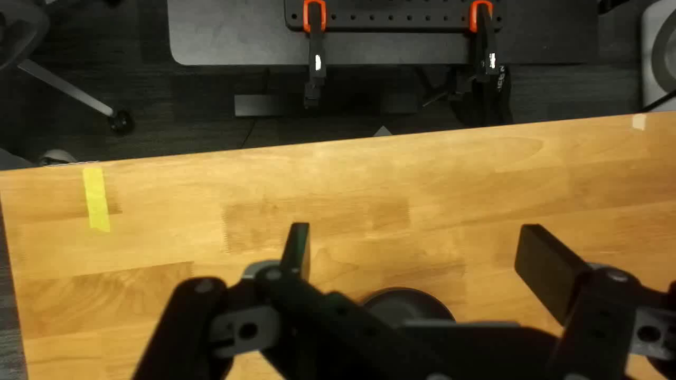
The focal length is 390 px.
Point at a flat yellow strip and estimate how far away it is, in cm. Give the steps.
Pixel: (96, 201)
Edges: (91, 168), (100, 230)
Size in the image = √((100 - 91)² + (230 - 168)²) = 63 px
Physical size ≈ 8.7 cm
Distance from the camera = focal length × physical size / size in the image = 390 × 8.7 / 63 = 53.9 cm
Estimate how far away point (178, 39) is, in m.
0.523
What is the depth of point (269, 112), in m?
1.267
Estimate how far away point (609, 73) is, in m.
1.508
